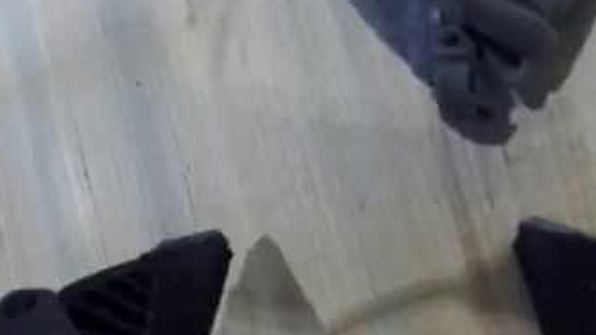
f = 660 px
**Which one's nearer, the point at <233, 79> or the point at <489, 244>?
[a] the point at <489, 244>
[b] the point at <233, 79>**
a

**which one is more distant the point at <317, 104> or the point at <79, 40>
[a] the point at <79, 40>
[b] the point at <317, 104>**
a

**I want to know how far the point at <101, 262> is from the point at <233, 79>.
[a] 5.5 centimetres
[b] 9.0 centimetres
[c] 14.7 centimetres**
b

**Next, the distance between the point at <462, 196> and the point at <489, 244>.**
1.7 centimetres

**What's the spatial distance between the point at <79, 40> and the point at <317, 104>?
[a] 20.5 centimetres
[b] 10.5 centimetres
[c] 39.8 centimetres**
b

